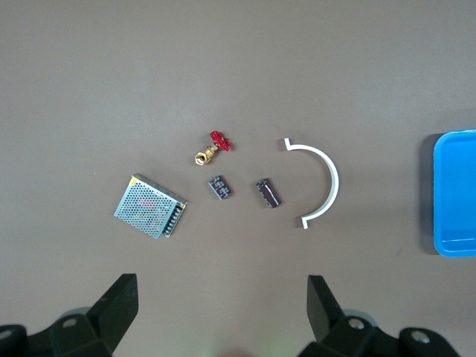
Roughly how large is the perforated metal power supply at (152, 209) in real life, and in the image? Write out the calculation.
True size ~ 12.7 cm
Endpoints: (124, 193), (176, 222)
Apparent size = sqrt((176 - 124)**2 + (222 - 193)**2) = 60 px
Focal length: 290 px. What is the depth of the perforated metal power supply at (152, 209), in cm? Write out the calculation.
Depth = focal length * true size / apparent size = 290 * 12.7 / 60 = 61.4 cm
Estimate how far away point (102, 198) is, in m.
0.657
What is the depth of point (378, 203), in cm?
62.7
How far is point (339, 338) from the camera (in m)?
0.096
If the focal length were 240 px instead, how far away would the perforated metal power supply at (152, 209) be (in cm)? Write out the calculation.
Depth = focal length * true size / apparent size = 240 * 12.7 / 60 = 50.8 cm
